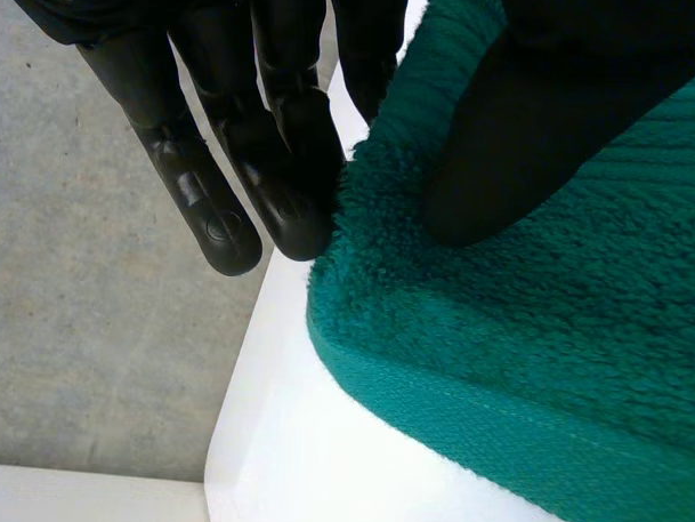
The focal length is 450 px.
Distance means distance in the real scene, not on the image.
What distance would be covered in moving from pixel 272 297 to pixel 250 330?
73mm

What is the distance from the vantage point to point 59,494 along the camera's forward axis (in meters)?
0.486

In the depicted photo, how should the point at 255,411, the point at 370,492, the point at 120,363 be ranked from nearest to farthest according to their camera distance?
the point at 370,492, the point at 255,411, the point at 120,363

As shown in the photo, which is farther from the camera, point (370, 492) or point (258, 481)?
point (258, 481)

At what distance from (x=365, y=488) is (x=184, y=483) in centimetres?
40.9

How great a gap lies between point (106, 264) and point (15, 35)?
0.837 feet

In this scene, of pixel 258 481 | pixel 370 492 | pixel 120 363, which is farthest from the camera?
pixel 120 363

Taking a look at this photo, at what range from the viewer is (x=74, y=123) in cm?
50.1

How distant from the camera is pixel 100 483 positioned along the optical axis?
0.522 meters

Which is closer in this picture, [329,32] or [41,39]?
[41,39]

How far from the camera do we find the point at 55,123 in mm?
494

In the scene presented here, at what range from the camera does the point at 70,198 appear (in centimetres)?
50.7

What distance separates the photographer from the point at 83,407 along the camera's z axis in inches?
21.09

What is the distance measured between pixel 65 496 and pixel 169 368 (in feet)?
0.552

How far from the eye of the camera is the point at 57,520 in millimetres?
448

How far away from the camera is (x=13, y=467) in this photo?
0.510 metres

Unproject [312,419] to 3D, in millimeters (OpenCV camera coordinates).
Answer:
(-27, 123, 344)

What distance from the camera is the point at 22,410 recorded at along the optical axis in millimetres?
511

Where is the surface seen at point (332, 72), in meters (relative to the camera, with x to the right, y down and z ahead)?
(-0.020, -0.256, 0.610)

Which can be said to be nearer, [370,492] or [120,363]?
[370,492]

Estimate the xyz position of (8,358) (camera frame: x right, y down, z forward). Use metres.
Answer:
(-0.381, 0.109, 0.500)

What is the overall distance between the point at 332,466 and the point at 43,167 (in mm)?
450

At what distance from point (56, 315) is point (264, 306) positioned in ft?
0.776
